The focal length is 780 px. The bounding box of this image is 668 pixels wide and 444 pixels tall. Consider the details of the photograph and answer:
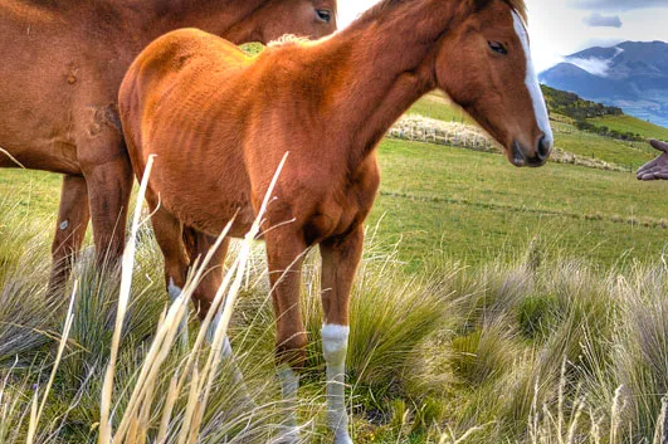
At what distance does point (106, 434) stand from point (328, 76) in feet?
9.08

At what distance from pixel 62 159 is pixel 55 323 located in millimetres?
1550

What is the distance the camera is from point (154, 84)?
5.58m

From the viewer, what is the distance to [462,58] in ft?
12.6

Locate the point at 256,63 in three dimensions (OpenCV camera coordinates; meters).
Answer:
(-0.47, -0.99, 4.99)

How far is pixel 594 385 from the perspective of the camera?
16.7 feet

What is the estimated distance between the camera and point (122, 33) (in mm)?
6173

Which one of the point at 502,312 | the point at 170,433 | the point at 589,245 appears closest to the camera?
the point at 170,433

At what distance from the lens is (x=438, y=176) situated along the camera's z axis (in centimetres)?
1201

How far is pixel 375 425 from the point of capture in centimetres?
516

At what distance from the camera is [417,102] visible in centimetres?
426

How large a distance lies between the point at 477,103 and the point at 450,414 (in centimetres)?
213

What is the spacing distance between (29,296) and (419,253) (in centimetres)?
483

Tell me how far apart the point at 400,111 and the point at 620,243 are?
644cm

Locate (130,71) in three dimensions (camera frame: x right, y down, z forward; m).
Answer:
(-1.40, -1.08, 5.85)

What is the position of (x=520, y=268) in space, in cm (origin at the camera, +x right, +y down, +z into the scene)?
(185, 47, 770)

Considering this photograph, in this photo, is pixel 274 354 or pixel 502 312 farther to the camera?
pixel 502 312

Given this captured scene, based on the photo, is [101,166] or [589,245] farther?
[589,245]

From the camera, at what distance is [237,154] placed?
4750 millimetres

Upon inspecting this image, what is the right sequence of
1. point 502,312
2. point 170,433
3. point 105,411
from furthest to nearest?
point 502,312, point 170,433, point 105,411

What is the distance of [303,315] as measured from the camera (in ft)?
20.5

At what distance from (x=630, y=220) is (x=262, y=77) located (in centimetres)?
697

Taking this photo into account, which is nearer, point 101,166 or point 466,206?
point 101,166
